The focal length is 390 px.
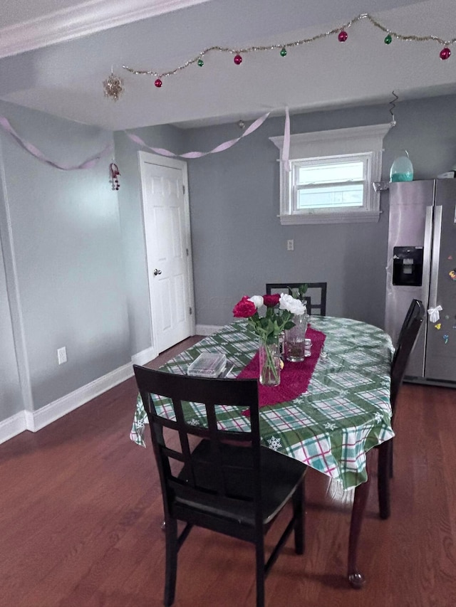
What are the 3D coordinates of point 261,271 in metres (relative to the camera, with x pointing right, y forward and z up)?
(0.38, 4.38, 0.36)

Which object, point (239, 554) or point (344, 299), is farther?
point (344, 299)

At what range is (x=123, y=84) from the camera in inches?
88.4

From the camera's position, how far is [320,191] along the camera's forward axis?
403 centimetres

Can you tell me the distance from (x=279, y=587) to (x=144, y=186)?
11.3 ft

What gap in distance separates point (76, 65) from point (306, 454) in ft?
7.36

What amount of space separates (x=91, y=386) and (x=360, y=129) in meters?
3.36

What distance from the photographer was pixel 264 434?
1.29 meters

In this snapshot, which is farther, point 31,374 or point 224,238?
point 224,238

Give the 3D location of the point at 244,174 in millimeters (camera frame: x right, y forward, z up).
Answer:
(176, 4293, 1412)

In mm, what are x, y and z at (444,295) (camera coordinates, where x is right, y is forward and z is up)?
(1688, 3061, 61)

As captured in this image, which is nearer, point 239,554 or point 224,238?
point 239,554

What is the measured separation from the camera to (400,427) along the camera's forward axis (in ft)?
8.70

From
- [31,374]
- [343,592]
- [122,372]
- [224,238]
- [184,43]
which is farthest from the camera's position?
[224,238]

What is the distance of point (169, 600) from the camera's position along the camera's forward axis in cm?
146

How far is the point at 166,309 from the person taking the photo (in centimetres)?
435

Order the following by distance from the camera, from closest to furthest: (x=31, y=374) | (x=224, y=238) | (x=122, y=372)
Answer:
1. (x=31, y=374)
2. (x=122, y=372)
3. (x=224, y=238)

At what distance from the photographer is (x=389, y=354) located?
1941 mm

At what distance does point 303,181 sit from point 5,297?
9.76 feet

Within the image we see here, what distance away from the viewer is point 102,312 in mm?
3309

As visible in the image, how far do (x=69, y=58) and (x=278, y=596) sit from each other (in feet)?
9.02

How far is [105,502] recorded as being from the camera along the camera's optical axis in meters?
2.03

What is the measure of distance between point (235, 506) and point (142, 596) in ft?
2.08
